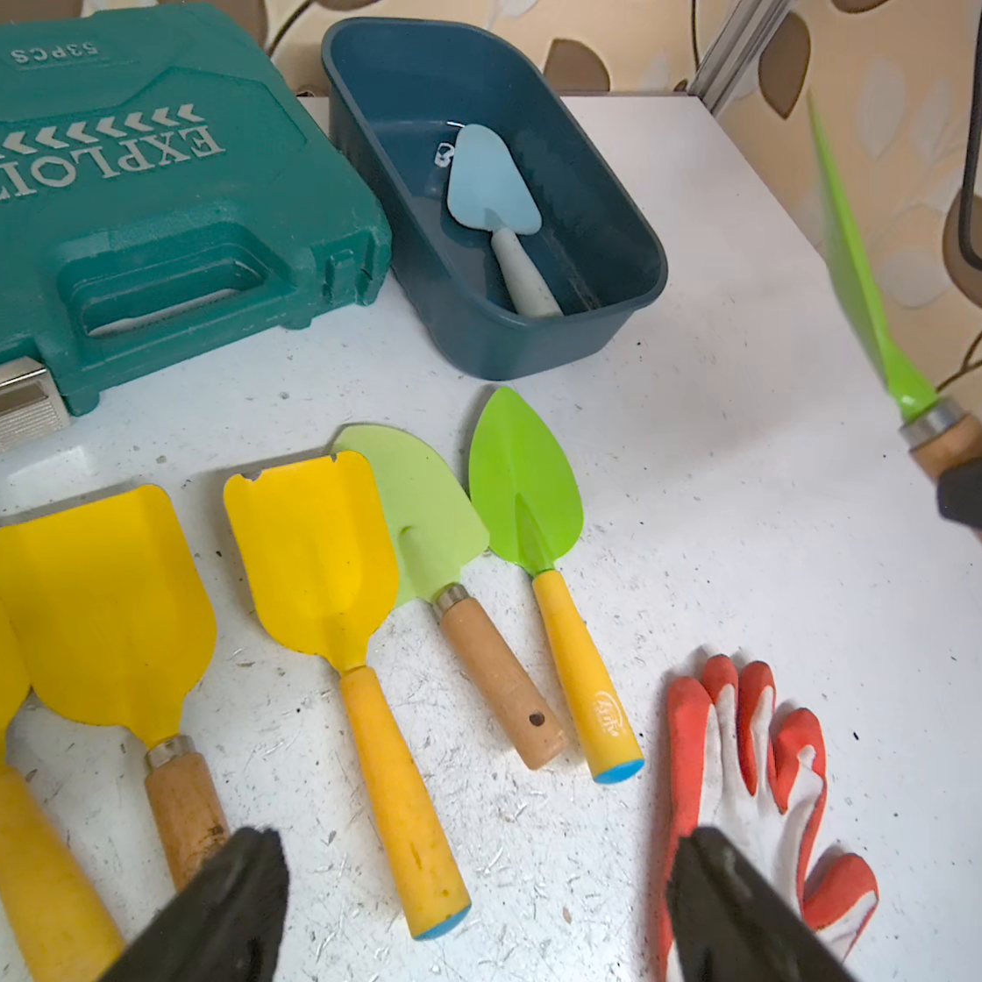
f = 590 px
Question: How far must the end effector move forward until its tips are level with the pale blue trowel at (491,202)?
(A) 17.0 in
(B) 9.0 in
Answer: A

